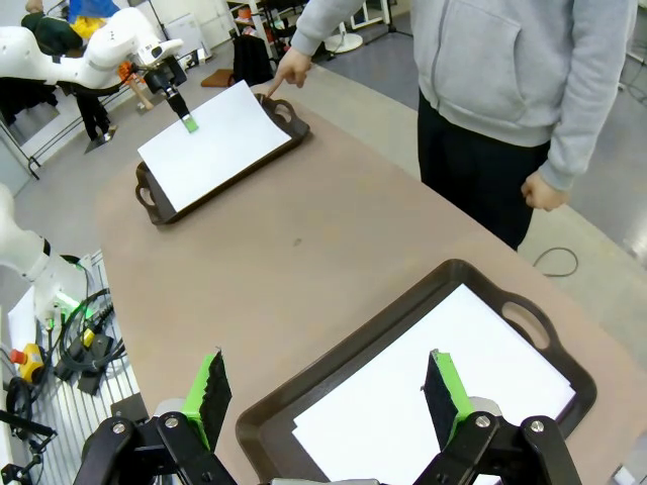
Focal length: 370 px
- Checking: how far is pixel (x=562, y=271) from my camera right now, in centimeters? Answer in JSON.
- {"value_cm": 136.2}
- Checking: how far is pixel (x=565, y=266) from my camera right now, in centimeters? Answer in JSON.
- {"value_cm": 137.1}
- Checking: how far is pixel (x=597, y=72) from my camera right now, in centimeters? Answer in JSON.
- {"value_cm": 37.8}
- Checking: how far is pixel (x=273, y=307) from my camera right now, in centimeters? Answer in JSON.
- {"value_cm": 54.6}
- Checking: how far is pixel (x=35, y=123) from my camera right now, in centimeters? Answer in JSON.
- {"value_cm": 304.1}
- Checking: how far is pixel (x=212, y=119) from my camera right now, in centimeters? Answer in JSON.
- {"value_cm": 78.6}
